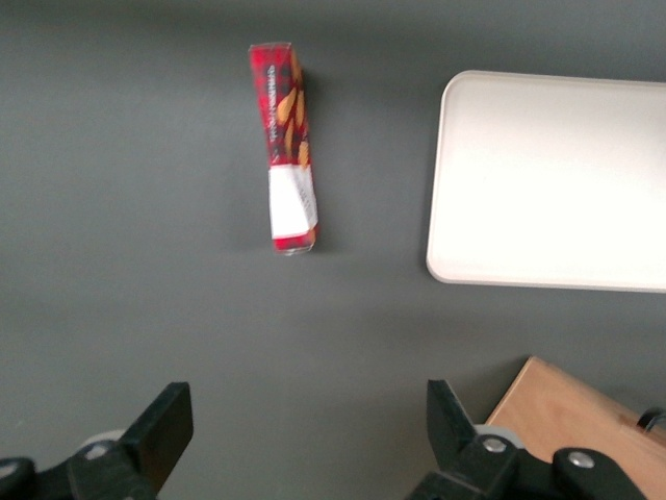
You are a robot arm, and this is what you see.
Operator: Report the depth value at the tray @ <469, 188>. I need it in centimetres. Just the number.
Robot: 53.0
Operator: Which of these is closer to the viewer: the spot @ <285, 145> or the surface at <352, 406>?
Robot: spot @ <285, 145>
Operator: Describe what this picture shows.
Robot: A narrow red packet and a white tray with rounded corners lie on a grey surface, with a wooden object at the lower right and black gripper fingers at the bottom edge.
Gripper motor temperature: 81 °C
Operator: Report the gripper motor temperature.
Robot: The gripper motor temperature is 81 °C.
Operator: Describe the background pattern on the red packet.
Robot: Red and black plaid
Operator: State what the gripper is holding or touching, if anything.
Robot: The gripper isn't holding anything.
